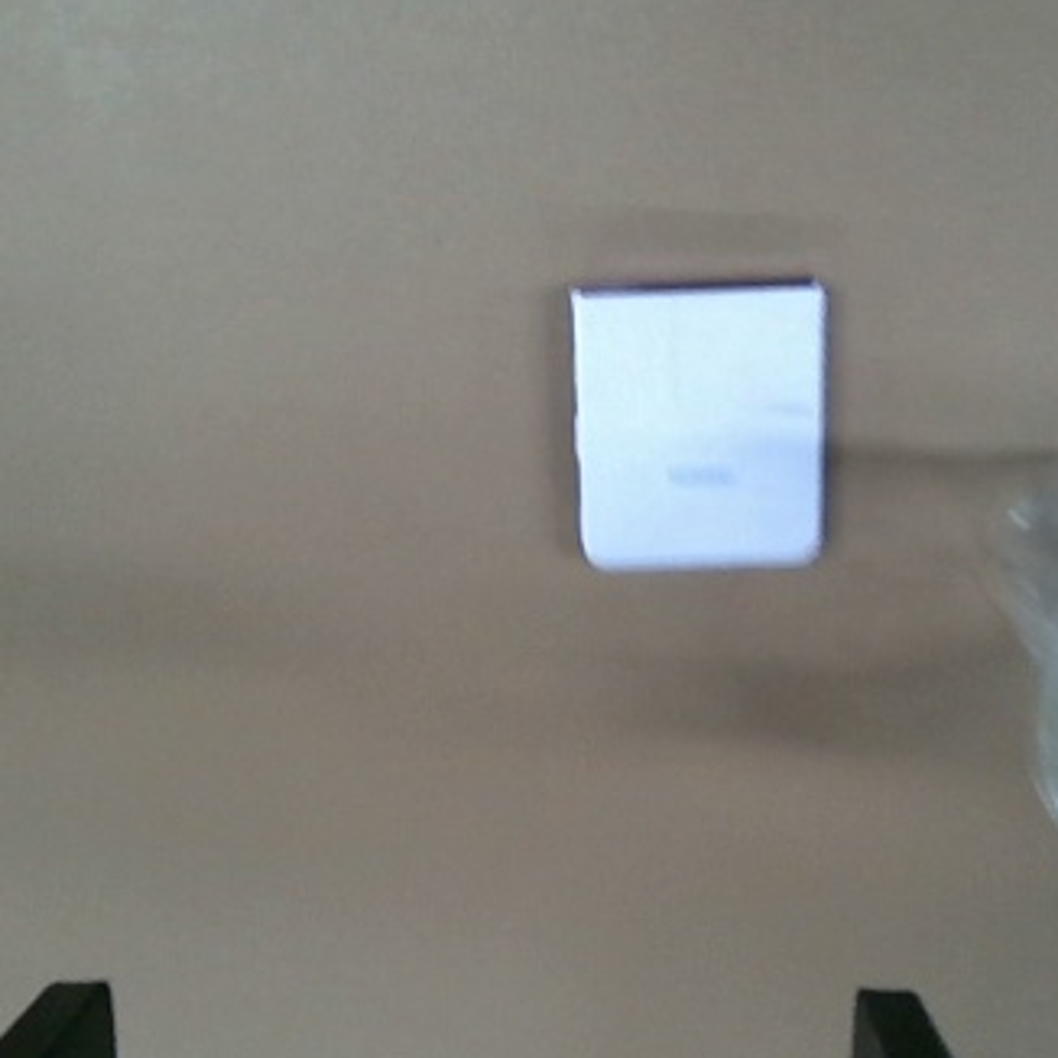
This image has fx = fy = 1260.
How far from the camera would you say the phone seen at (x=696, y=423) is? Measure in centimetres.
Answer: 39.1 centimetres
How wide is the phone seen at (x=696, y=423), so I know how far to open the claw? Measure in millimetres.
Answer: 78 millimetres
